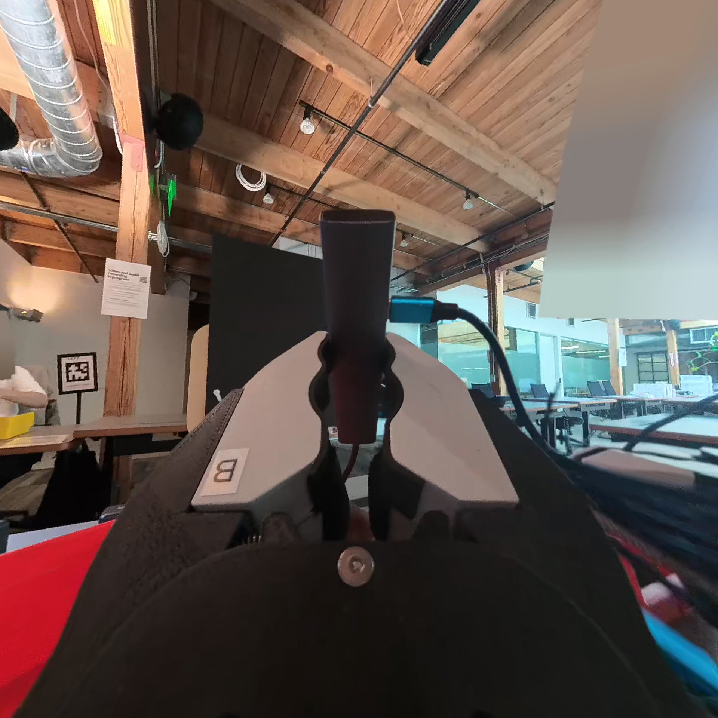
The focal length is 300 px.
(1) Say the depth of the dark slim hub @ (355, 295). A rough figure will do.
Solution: 4 inches or so.
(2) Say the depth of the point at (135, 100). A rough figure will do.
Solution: 80 inches or so.
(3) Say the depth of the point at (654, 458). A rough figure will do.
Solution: 8 inches or so.
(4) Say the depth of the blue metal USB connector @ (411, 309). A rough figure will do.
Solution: 5 inches or so.
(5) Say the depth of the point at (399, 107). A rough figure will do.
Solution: 95 inches or so.
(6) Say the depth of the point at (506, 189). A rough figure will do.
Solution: 150 inches or so.
